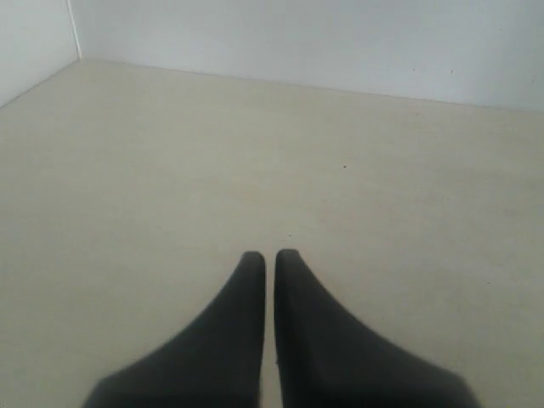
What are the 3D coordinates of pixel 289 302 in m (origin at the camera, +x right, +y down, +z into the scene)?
(0.004, 0.024, 0.087)

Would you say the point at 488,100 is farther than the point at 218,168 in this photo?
Yes

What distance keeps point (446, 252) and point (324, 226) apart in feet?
0.370

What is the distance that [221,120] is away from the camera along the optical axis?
577 millimetres

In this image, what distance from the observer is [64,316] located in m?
0.310

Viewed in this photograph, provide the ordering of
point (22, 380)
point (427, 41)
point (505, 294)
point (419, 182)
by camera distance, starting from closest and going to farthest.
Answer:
point (22, 380) < point (505, 294) < point (419, 182) < point (427, 41)

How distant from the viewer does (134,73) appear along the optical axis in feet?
2.277

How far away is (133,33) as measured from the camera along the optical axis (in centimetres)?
69.3

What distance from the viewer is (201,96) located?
63.6 centimetres

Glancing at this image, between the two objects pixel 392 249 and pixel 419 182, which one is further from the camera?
pixel 419 182

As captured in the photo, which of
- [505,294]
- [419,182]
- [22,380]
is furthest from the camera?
[419,182]

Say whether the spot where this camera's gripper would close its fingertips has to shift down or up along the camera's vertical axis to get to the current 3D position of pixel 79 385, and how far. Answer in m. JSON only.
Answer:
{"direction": "down", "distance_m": 0.096}

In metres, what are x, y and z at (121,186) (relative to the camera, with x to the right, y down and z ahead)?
(-0.157, 0.002, 0.442)

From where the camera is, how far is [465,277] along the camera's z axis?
1.186 ft

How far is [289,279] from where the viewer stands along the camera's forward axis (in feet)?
0.317

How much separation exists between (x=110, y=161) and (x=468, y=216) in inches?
15.42

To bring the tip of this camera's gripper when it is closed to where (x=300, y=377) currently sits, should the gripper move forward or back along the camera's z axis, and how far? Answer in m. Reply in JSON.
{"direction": "back", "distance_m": 0.056}

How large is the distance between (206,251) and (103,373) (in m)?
0.126

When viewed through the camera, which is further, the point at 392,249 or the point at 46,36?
the point at 46,36

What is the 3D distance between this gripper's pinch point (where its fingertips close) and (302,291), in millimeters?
31

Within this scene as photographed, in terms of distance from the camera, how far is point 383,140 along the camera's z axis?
1.805 feet

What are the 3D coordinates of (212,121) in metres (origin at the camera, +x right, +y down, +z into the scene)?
(-0.079, -0.086, 0.571)

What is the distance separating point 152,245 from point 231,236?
0.071 meters

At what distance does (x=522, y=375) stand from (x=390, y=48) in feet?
1.542

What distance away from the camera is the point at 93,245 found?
37.1cm

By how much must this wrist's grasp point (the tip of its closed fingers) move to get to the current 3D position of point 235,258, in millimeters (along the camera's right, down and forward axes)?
(-33, 33, 246)

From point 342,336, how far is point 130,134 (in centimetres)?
50.6
